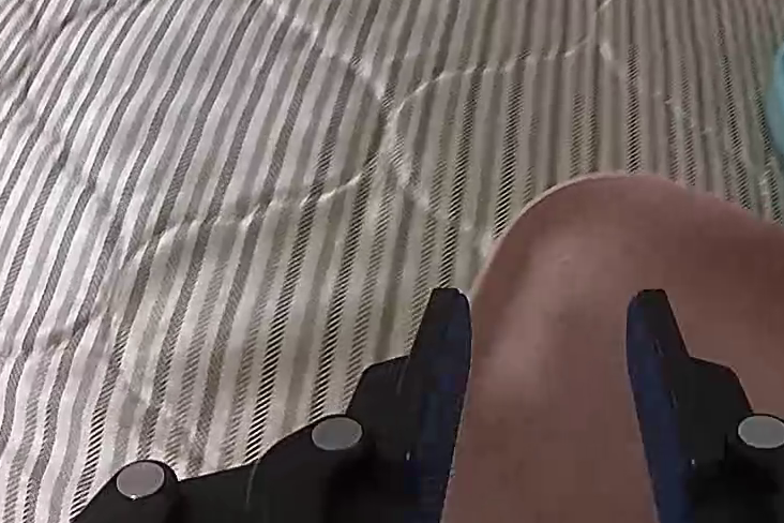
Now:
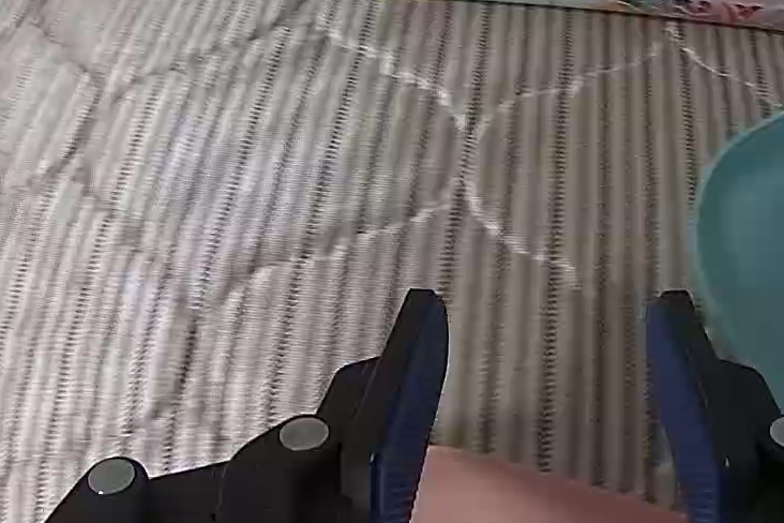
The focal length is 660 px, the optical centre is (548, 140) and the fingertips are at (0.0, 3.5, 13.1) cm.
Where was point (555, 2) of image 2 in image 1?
out of view
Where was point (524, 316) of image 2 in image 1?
[650, 135]
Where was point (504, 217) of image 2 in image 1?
[632, 67]
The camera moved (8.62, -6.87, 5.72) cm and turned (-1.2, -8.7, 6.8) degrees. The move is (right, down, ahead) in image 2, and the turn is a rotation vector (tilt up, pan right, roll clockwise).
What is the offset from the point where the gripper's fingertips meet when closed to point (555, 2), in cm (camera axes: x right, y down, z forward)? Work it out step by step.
Match in image 1: out of view, so can't triangulate
Estimated depth ≈ 25.5 cm
Right of the camera = (x - centre x) * depth / focal length = (555 - 548) * 25.5 / 660 = 0.3 cm
Down from the camera = (y - centre y) * depth / focal length = (2 - 140) * 25.5 / 660 = -5.3 cm
Offset = (right, down, depth) - fingertips = (0.3, -5.3, 25.5) - (0.0, 3.5, 13.1) = (0.3, -8.8, 12.4) cm
Between the fingers? no
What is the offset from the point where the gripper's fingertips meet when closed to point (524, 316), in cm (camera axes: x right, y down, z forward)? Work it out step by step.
Match in image 1: (650, 135)
Lens distortion: small
Without the rotation = (650, 135) rotated by (1.2, 8.7, -6.8) degrees = (754, 102)
Parallax in x = 754 - 524 = 230 px
Pixels from centre = 754 - 548 = 206 px
Depth = (focal length * move right - pixels from centre * move ahead) / parallax = (660 * 8.62 - 206 * 5.72) / 230 = (5689.2 - 1178.32) / 230 = 4510.88 / 230 = 19.6 cm
Right of the camera ≈ -0.7 cm
Down from the camera ≈ 5.4 cm
Offset = (right, down, depth) - fingertips = (-0.7, 5.4, 19.6) - (0.0, 3.5, 13.1) = (-0.7, 1.9, 6.5) cm
Between the fingers? no
